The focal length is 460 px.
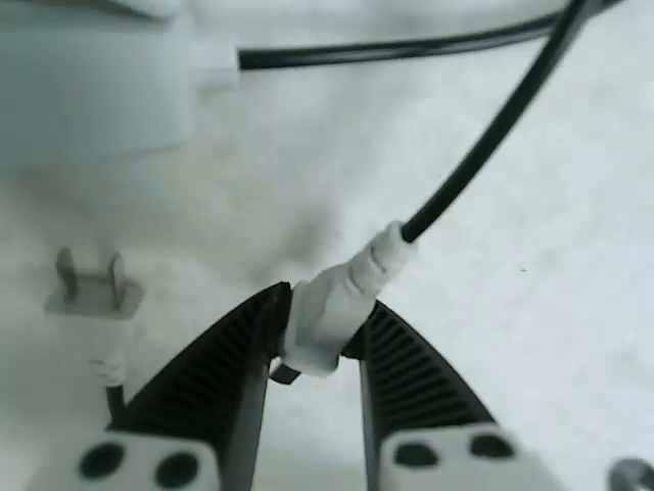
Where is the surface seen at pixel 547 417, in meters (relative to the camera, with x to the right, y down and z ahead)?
(0.090, 0.072, 0.187)

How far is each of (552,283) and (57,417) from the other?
18.3 cm

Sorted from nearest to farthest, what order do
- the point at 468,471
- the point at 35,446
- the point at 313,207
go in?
the point at 468,471 → the point at 313,207 → the point at 35,446

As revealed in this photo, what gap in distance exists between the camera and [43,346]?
0.151m

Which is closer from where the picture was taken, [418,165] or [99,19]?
[99,19]

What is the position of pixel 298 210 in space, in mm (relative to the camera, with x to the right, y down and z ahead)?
(-6, -7, 119)

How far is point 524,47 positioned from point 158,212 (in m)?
0.091

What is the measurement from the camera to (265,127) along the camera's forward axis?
10.4cm

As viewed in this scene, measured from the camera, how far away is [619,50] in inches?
3.73

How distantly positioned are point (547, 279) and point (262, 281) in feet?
0.274

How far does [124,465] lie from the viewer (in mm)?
70

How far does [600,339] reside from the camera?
6.09 inches

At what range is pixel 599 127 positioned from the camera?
0.106 meters

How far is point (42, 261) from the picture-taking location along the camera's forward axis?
128mm

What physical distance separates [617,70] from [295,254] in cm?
8.5

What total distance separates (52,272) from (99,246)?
0.019 meters

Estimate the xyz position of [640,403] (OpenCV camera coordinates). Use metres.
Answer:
(0.124, 0.064, 0.181)

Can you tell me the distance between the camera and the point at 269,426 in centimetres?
18.9

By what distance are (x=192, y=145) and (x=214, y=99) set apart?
0.042 feet

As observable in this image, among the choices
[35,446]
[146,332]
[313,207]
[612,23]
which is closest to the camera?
[612,23]

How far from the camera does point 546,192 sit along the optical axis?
117 millimetres

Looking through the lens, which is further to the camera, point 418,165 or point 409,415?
point 418,165

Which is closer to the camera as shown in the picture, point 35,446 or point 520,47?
point 520,47
